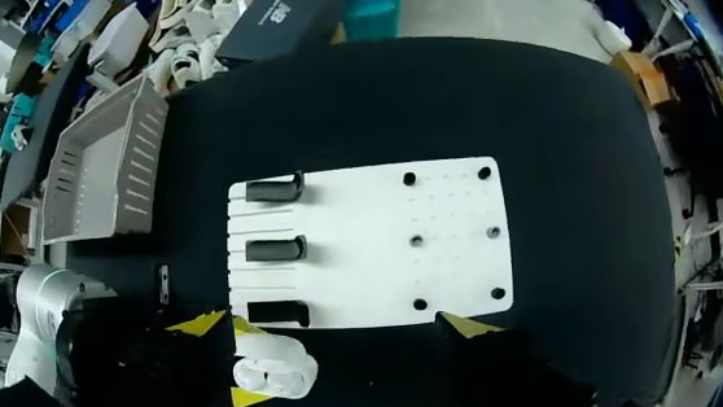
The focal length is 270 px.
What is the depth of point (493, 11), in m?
1.116
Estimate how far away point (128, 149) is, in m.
0.282
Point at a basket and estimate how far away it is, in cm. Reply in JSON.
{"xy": [103, 169], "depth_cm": 38.8}
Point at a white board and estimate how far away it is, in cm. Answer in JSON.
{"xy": [362, 278], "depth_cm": 25.7}
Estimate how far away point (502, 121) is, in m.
0.261
